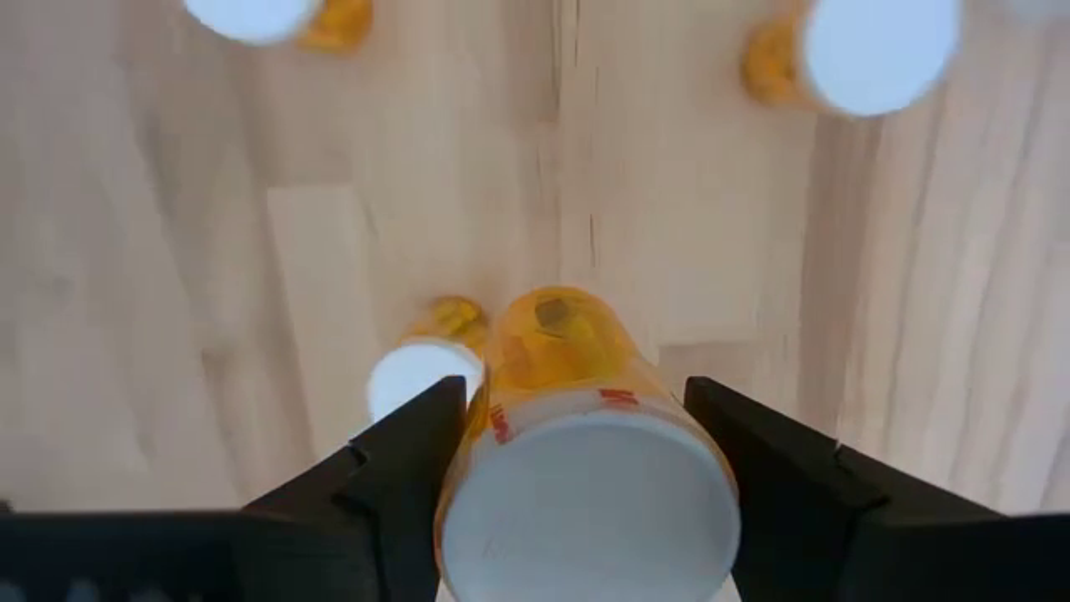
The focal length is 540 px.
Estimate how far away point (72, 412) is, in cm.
28.3
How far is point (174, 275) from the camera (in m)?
0.258
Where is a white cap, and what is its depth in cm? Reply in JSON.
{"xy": [589, 504], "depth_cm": 7.6}
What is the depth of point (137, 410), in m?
0.282
